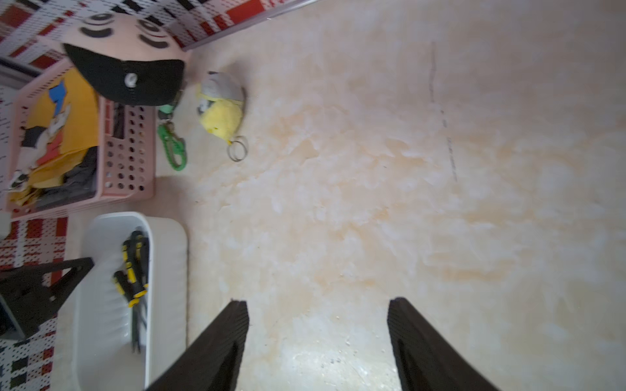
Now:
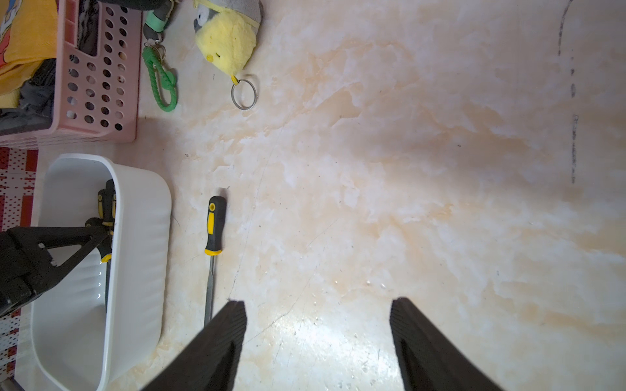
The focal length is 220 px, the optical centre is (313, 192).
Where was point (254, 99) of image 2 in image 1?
[245, 153]
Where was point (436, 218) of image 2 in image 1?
[379, 219]
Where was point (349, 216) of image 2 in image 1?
[321, 228]
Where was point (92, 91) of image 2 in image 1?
[122, 164]
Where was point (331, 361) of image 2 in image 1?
[323, 343]
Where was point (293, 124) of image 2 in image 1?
[275, 167]
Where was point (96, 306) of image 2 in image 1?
[125, 343]
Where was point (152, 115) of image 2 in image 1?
[166, 175]
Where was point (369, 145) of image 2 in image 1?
[328, 175]
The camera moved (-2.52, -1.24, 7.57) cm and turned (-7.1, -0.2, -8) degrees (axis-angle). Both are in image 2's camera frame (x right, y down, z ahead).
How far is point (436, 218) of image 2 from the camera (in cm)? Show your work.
Match in image 1: (379, 219)
Lens distortion: small
With the camera's turn undone = (379, 219) rotated by (7.1, 0.2, 8) degrees = (377, 201)
Shift in x = 377 - 436 = -59 px
Pixels from centre = 377 - 313 = 64 px
Depth = (focal length * move right - pixels from centre * move ahead) / shift = (220 * (-2.52) - 64 * 7.57) / (-59) = (-554.4 - 484.48) / (-59) = -1038.88 / (-59) = 17.6 cm
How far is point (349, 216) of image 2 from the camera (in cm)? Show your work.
Match in image 1: (321, 228)
Lens distortion: small
With the camera's turn undone = (321, 228) rotated by (7.1, 0.2, 8) degrees = (319, 201)
Shift in x = 319 - 349 = -30 px
Pixels from centre = 319 - 313 = 6 px
Depth = (focal length * move right - pixels from centre * move ahead) / shift = (220 * (-2.52) - 6 * 7.57) / (-30) = (-554.4 - 45.42) / (-30) = -599.82 / (-30) = 20.0 cm
